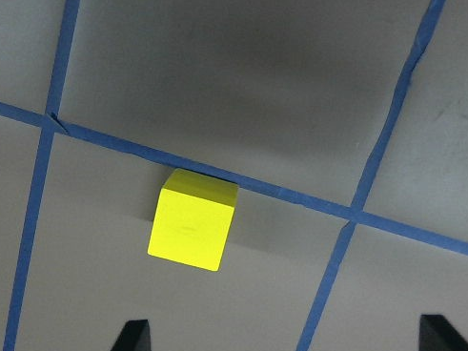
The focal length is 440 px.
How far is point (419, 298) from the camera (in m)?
0.34
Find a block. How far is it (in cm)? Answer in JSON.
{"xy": [194, 209], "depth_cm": 27.3}
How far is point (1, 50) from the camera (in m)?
0.30
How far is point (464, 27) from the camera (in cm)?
29.0
